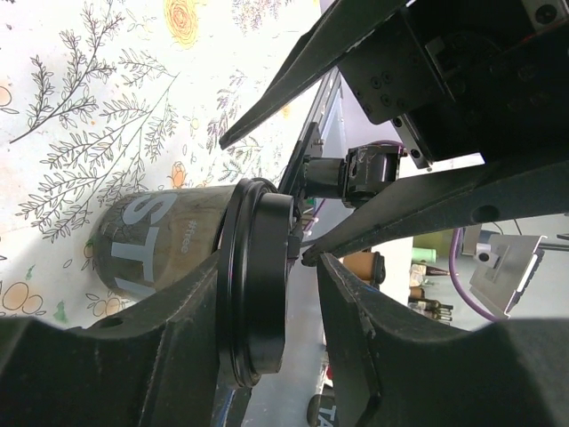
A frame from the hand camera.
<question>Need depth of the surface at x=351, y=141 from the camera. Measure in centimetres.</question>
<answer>~83.0 cm</answer>
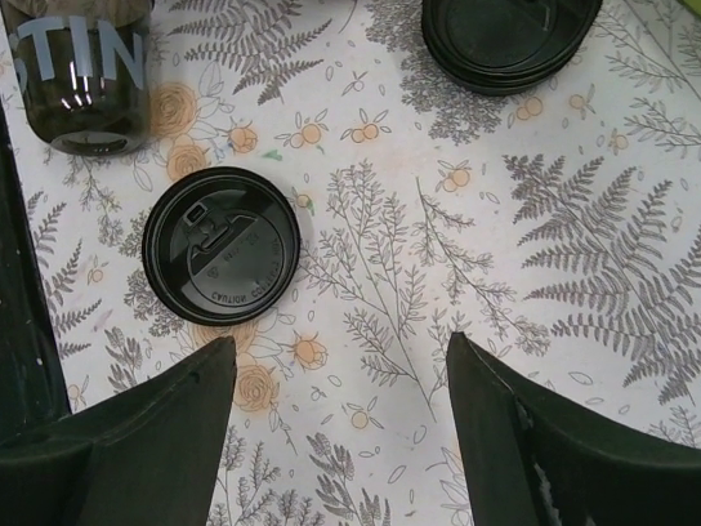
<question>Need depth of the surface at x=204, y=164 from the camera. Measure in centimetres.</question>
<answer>~32.2 cm</answer>
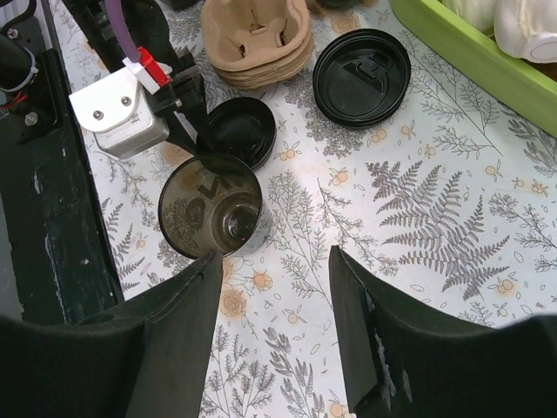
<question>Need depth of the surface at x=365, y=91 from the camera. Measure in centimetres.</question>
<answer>~33.8 cm</answer>
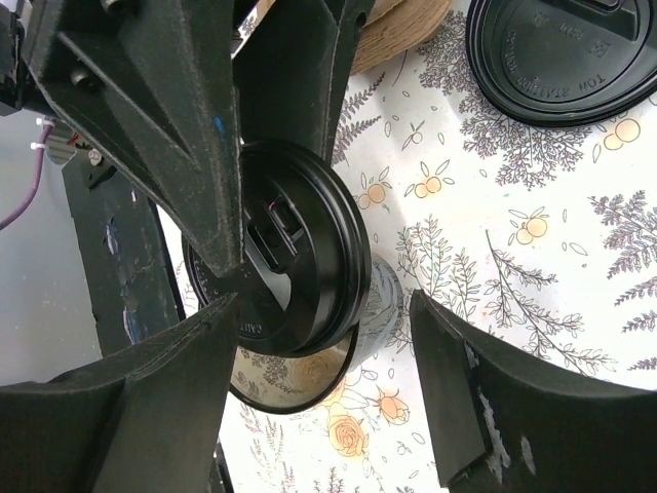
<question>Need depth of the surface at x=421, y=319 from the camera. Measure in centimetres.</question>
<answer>~13.4 cm</answer>
